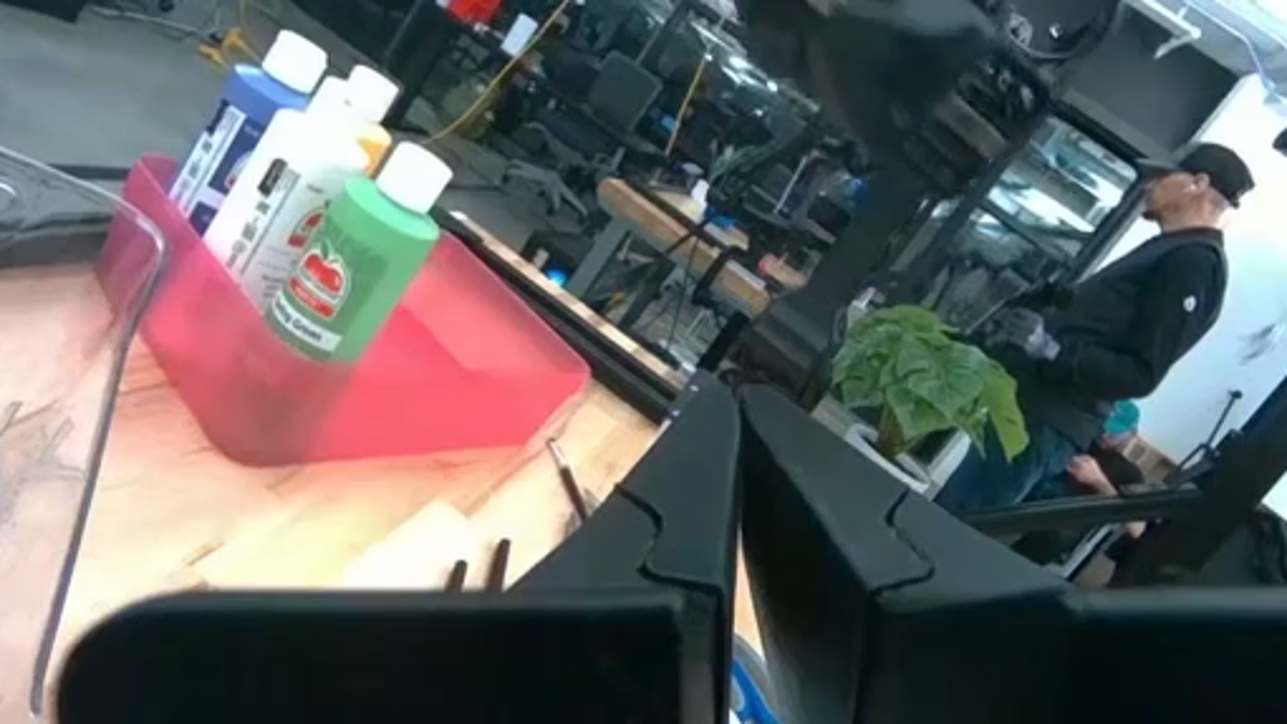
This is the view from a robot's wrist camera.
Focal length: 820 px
line length the green bottle at x=372, y=243 to the white bottle at x=309, y=157:
6.3 cm
